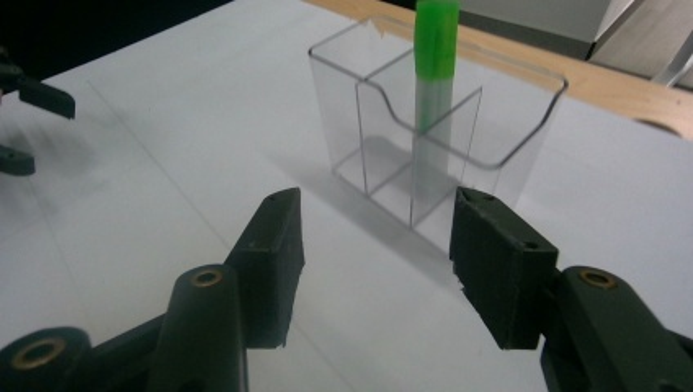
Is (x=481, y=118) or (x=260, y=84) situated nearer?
(x=481, y=118)

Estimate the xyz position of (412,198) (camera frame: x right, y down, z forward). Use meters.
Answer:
(0.041, 0.002, 0.218)

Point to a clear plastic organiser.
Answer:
[491, 164]

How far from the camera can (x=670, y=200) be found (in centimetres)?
23.6

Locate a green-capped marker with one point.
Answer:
(433, 90)

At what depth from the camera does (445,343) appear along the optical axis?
0.192m

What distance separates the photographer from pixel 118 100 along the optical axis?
15.34 inches

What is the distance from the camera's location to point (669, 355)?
5.1 cm

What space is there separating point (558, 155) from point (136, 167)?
1.155ft

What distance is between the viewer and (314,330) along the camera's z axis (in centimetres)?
20.3

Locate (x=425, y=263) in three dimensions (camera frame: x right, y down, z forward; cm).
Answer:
(5.0, 4.3, 22.3)

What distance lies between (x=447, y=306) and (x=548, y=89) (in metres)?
0.130

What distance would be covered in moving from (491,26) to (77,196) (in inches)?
74.75

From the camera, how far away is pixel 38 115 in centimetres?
38.2

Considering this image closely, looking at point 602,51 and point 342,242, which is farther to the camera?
point 602,51

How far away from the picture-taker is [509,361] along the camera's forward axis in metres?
0.183

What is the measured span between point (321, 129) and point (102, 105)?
256 millimetres

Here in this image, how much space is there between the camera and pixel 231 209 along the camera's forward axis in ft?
0.885
